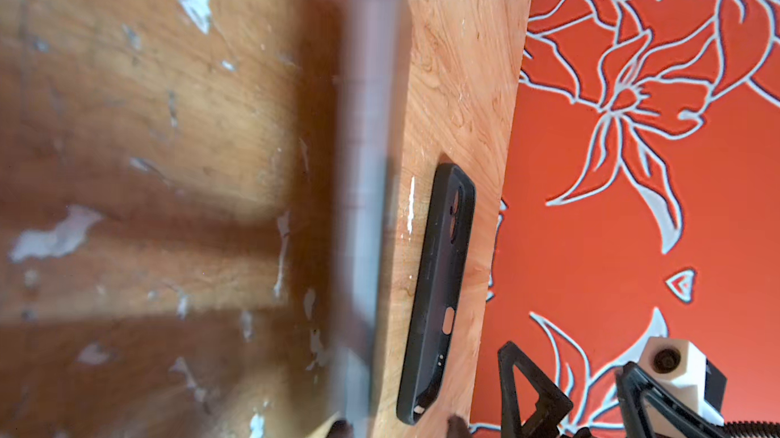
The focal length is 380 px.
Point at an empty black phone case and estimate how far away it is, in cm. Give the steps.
Location: (436, 294)
Endpoints: (416, 422), (459, 166)
Size in the image = √((459 - 416)² + (422 - 166)²) = 260 px
Actual size ≈ 15.6 cm
Depth = focal length × actual size / size in the image = 380 × 15.6 / 260 = 22.8 cm
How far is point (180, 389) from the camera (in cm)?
8.1
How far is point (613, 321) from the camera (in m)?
0.558
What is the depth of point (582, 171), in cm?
59.0
